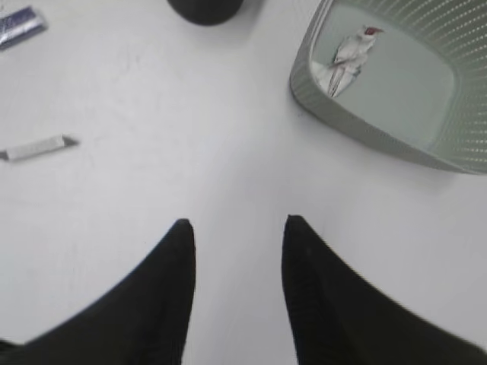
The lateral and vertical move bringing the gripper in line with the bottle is 3.1cm to the left and 6.2cm up.
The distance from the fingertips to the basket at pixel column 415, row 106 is 34.5cm.
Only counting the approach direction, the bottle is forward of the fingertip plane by 26.5cm.
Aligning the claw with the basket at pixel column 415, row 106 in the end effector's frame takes 19.0cm to the right and 3.3cm down.
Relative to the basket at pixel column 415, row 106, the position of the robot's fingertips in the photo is lower.
